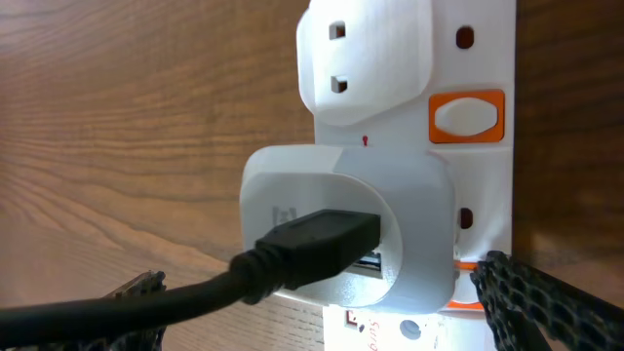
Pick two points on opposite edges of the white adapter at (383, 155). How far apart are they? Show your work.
Actual span ≈ 7.9 cm
Opposite edges: (255, 153), (511, 158)
Apparent span = √((511 − 255)² + (158 − 153)²) = 256 px
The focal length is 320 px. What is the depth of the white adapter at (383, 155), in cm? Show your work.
Depth = focal length × actual span / apparent span = 320 × 7.9 / 256 = 9.9 cm
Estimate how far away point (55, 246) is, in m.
0.327
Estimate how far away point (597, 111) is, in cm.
9.7
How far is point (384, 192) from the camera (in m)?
0.078
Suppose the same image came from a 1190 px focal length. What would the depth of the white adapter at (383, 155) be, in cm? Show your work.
Depth = focal length × actual span / apparent span = 1190 × 7.9 / 256 = 36.7 cm
